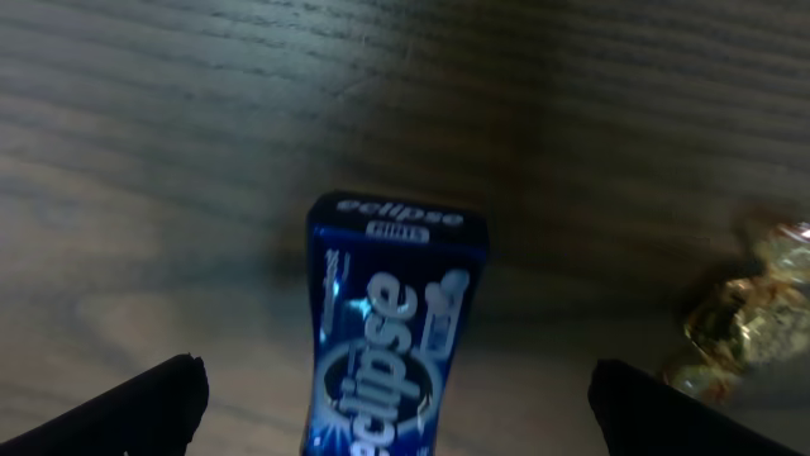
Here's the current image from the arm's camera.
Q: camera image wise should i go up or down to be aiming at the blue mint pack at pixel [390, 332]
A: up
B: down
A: A
